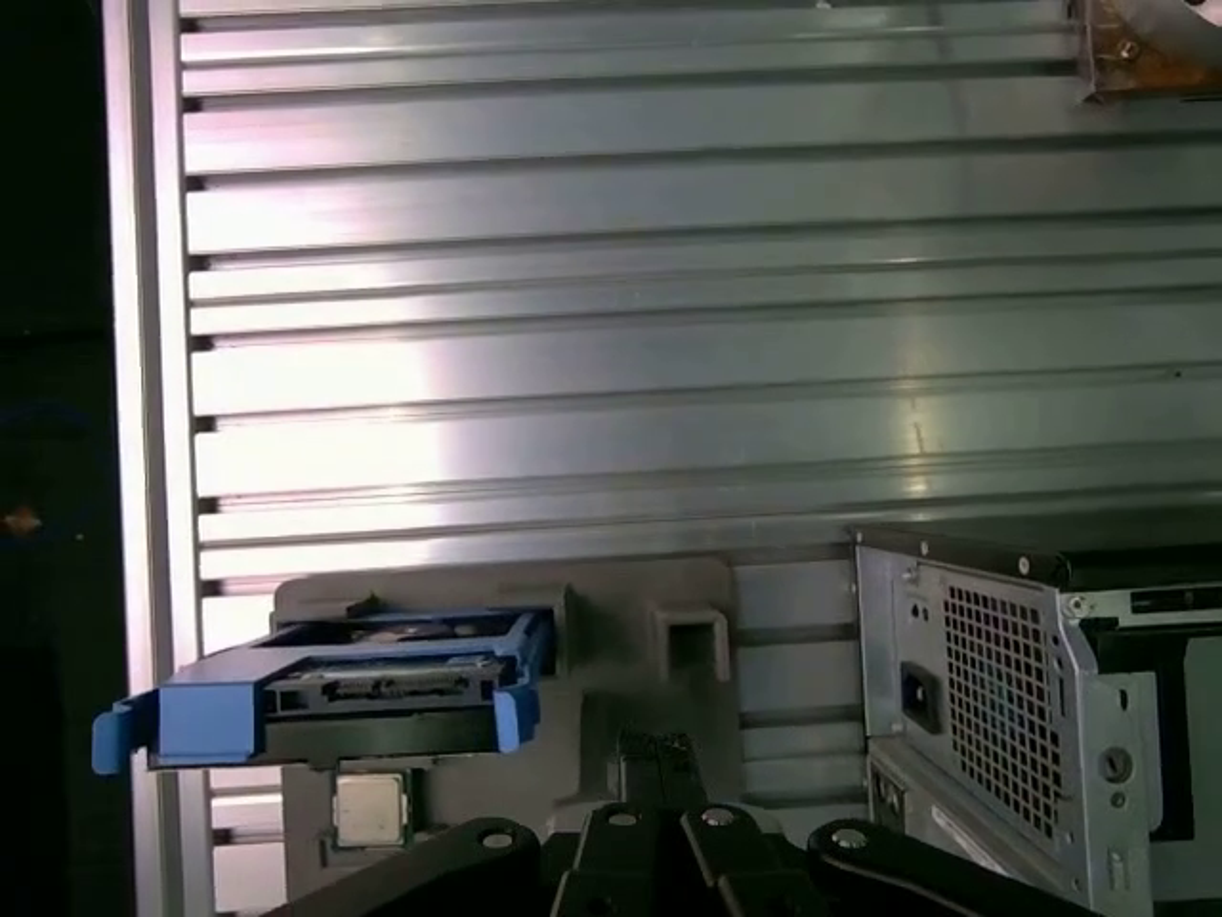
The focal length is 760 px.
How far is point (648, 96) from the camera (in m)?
0.37
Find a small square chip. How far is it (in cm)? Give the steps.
Location: (369, 809)
Edges: (335, 810), (409, 810)
Span in the image = 409 − 335 = 74 px
True span ≈ 3.4 cm
Distance from the camera = focal length × true span / span in the image = 760 × 3.4 / 74 = 34.9 cm
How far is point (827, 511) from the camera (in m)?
0.37
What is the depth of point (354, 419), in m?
0.37
